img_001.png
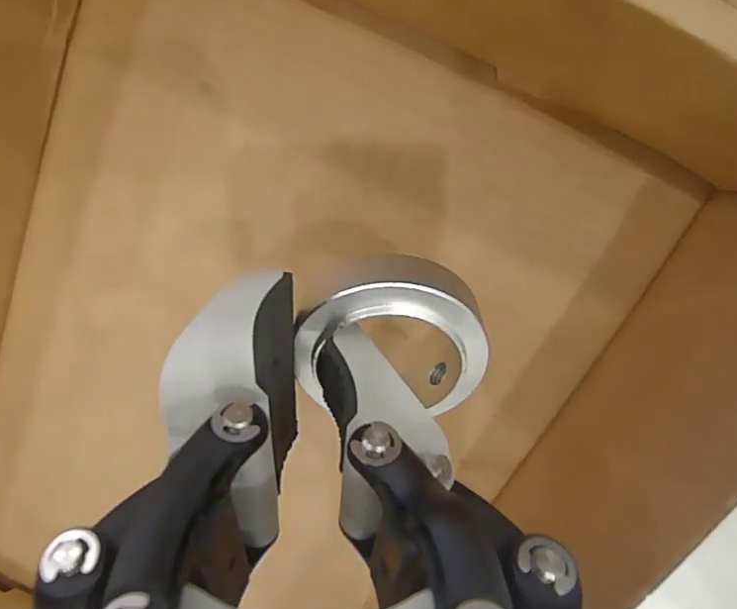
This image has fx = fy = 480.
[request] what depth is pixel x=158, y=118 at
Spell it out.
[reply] fifteen centimetres
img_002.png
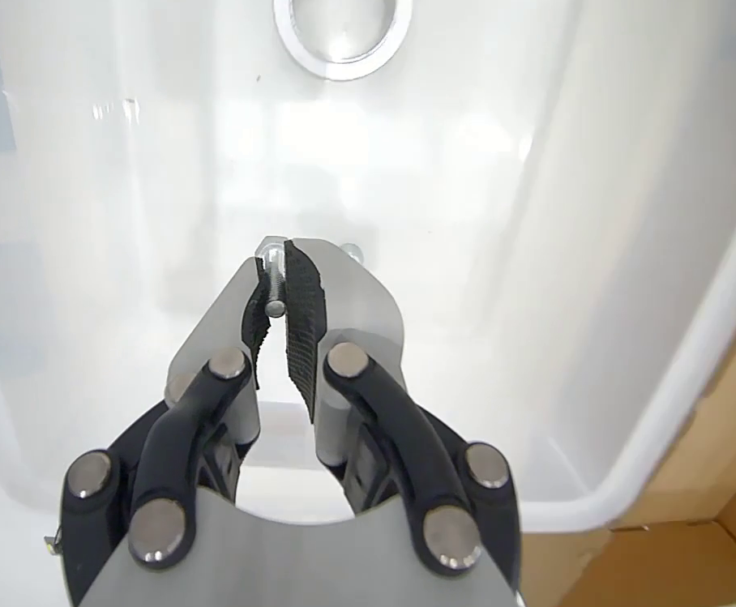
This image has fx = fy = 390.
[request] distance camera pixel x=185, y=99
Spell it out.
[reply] fourteen centimetres
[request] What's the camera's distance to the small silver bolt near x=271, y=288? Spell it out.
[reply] twelve centimetres
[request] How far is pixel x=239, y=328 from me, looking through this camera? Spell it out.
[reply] ten centimetres
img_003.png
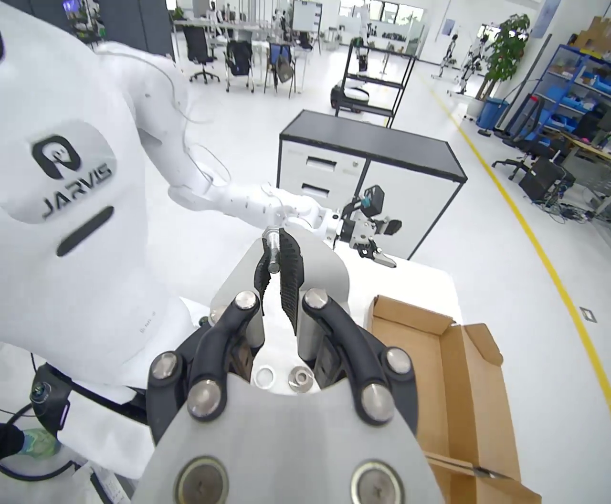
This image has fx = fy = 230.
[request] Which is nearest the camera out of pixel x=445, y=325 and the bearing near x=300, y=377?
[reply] the bearing near x=300, y=377
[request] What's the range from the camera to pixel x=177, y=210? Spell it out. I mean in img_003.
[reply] one hundred eighty-six centimetres
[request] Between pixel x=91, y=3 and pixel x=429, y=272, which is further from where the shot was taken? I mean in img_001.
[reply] pixel x=91, y=3
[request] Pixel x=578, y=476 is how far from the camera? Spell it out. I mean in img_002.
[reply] fifteen centimetres
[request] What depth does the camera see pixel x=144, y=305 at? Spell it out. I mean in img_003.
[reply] thirty-eight centimetres
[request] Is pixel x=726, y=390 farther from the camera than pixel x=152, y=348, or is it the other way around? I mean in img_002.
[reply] pixel x=726, y=390
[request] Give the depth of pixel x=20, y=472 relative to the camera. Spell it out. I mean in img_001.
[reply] nineteen centimetres
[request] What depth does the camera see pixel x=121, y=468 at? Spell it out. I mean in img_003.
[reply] sixty-one centimetres
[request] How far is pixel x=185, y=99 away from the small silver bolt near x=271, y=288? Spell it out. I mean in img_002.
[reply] nine centimetres
